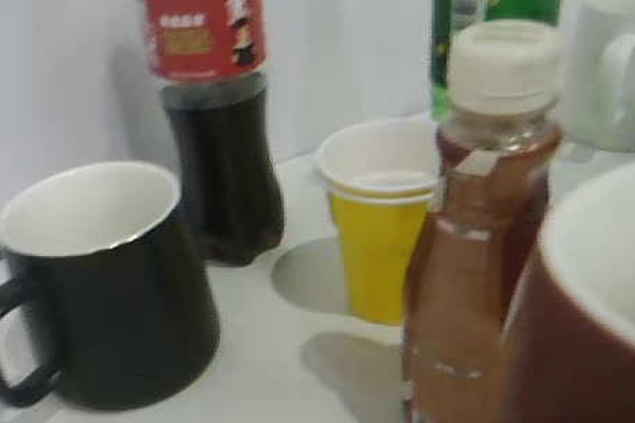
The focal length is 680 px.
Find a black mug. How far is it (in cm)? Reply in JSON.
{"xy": [112, 291], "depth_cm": 28.3}
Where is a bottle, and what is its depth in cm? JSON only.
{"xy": [497, 139], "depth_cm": 20.2}
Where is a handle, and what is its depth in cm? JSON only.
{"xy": [18, 291], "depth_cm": 27.9}
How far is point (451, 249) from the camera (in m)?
0.23
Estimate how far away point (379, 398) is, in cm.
30.9
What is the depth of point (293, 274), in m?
0.40
